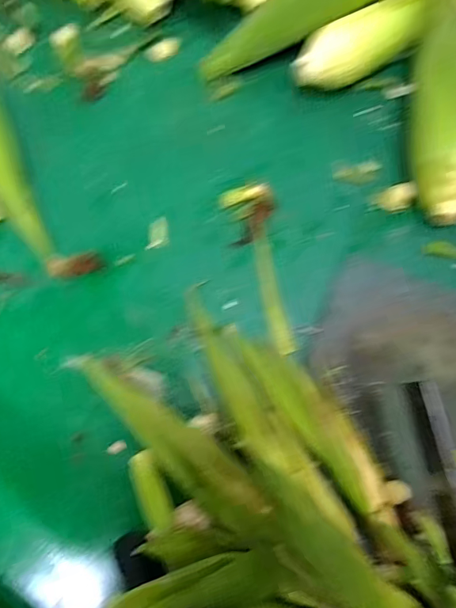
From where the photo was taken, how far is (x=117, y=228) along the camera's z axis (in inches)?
22.91

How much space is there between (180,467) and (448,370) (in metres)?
0.322

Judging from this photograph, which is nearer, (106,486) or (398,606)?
(398,606)

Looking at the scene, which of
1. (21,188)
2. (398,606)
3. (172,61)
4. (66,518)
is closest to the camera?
(398,606)

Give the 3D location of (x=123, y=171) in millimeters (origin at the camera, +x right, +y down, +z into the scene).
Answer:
(-132, -166, 596)

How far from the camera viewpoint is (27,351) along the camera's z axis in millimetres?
538

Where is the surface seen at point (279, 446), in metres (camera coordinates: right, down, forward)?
(0.053, 0.148, 0.461)

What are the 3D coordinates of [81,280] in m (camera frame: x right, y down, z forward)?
(-0.177, -0.027, 0.563)

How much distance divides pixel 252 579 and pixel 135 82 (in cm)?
59.8

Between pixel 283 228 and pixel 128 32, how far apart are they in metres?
0.341

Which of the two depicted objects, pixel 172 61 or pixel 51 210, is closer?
pixel 51 210

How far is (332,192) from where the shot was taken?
573 mm

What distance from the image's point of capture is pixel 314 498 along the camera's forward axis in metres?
0.429

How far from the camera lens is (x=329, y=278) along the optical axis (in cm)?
55.6

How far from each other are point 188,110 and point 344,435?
1.458ft

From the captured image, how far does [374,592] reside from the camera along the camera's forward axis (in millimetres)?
391

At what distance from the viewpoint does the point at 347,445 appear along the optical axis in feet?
1.512

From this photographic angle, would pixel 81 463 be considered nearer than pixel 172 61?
Yes

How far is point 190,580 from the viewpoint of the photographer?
13.87 inches

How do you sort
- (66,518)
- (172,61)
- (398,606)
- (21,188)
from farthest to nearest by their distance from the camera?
1. (172,61)
2. (21,188)
3. (66,518)
4. (398,606)

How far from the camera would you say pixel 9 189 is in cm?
56.0

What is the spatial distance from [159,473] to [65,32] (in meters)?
0.581

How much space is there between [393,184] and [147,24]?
14.83 inches
